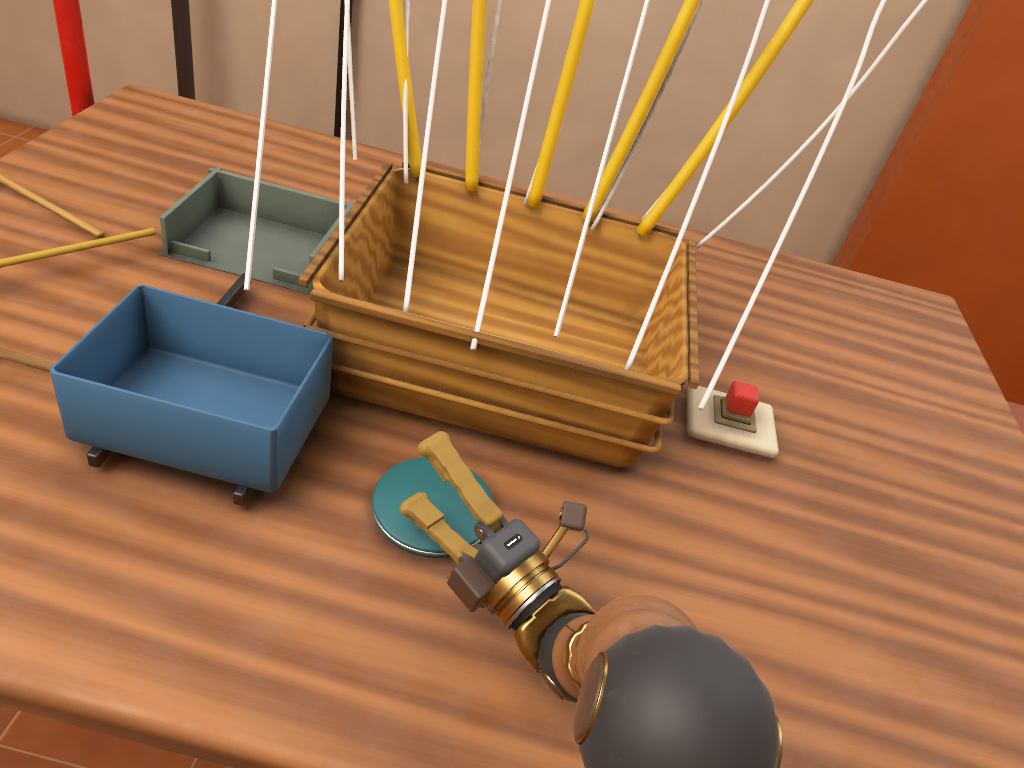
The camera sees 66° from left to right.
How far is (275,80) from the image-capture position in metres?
2.473

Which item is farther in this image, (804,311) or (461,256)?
(804,311)

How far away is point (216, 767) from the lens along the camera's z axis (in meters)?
1.276

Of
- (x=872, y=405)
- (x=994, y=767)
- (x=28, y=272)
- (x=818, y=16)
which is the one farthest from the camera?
(x=818, y=16)

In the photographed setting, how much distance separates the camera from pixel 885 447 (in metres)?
1.076

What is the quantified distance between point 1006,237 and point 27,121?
3158 millimetres

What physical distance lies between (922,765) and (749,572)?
0.759 feet

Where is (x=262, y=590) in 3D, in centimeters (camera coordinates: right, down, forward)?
(-23.2, 19.2, 72.7)

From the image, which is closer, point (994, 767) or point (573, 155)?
point (994, 767)

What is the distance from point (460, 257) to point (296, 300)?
242 millimetres

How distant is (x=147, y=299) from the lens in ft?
2.799

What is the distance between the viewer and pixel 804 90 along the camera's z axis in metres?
2.229

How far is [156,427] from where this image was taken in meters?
0.744

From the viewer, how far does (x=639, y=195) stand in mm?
2504

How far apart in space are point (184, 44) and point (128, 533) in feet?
6.530

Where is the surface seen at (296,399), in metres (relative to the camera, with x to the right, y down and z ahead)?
(-0.209, 0.015, 0.760)

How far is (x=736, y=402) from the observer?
1.000m

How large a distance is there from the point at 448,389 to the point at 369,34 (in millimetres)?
1823

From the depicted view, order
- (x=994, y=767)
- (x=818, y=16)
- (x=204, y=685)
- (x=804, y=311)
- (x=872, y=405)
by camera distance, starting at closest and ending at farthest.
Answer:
(x=204, y=685) → (x=994, y=767) → (x=872, y=405) → (x=804, y=311) → (x=818, y=16)

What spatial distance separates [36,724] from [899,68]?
8.152 feet

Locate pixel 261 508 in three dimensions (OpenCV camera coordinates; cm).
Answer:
(-25.5, 12.7, 79.7)

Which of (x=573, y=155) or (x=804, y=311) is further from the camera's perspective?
(x=573, y=155)

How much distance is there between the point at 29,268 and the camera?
1013 millimetres
